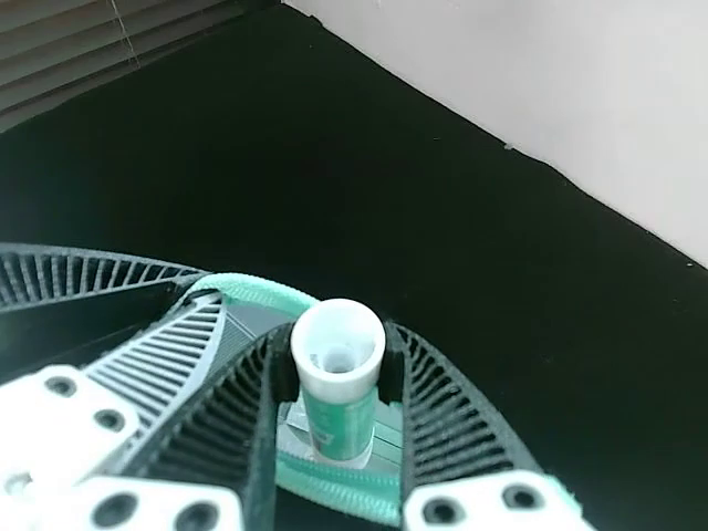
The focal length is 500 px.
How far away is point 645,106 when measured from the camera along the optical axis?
0.368 m

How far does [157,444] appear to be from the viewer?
8.8 centimetres

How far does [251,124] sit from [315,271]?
0.611 ft

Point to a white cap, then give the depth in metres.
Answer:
(337, 354), 0.135 metres

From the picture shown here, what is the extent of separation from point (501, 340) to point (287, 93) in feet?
1.084

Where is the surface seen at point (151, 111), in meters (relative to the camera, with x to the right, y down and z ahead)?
(-0.216, -0.155, 0.500)

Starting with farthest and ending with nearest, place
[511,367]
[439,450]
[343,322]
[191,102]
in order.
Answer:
[191,102], [511,367], [343,322], [439,450]

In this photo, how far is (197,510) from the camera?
0.073 metres

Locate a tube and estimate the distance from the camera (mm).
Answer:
(334,418), 132 mm

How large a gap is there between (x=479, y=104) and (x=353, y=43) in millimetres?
186

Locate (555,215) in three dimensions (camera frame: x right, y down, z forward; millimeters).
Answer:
(161, -43, 427)

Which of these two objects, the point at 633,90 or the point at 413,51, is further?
the point at 413,51

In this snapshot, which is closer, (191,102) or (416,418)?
(416,418)

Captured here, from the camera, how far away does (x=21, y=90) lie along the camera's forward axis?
1.788ft

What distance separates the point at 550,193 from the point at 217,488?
0.418 metres

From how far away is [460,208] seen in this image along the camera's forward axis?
1.415 ft

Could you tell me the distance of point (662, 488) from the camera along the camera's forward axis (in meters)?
0.309

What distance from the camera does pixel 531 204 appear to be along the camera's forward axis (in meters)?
0.434

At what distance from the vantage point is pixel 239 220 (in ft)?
1.391
